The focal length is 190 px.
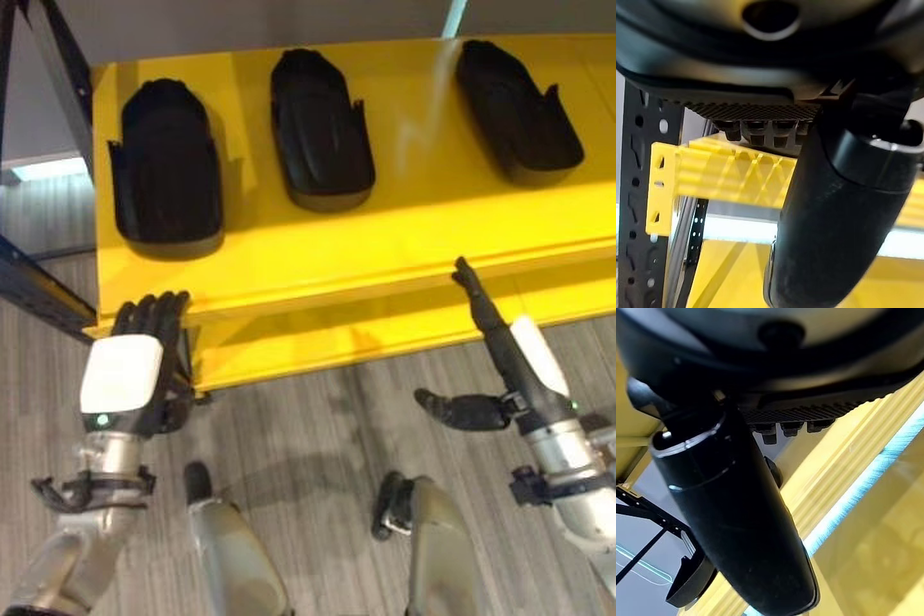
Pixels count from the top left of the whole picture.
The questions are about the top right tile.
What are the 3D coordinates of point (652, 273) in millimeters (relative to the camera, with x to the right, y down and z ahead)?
(-152, 154, 241)

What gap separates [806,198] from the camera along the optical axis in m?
0.07

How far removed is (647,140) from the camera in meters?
0.21

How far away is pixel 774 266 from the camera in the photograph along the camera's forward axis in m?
0.08

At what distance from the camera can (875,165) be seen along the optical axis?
53 millimetres

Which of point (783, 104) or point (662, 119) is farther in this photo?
point (662, 119)

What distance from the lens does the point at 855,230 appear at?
0.200ft

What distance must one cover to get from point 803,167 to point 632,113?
22.2 cm

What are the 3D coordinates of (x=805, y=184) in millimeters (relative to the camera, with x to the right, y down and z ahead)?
(12, 11, 65)

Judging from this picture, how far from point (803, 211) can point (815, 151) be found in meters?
0.02

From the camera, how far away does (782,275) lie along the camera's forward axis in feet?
0.25

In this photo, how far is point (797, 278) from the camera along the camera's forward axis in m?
0.07

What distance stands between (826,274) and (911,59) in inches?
2.85

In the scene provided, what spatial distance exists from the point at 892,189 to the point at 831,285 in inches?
1.70

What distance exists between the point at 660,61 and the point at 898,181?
72 millimetres

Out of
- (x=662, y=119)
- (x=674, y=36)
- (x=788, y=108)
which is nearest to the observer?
(x=674, y=36)

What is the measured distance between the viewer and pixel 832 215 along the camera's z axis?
0.201 ft

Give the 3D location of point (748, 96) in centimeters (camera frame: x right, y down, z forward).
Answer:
(-0.7, -1.8, 6.0)

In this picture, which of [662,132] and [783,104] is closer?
[783,104]

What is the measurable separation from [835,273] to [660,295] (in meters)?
0.29

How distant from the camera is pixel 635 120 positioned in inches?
8.39

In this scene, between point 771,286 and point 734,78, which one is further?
point 771,286

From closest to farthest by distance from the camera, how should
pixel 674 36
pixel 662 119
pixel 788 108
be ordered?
pixel 674 36
pixel 788 108
pixel 662 119
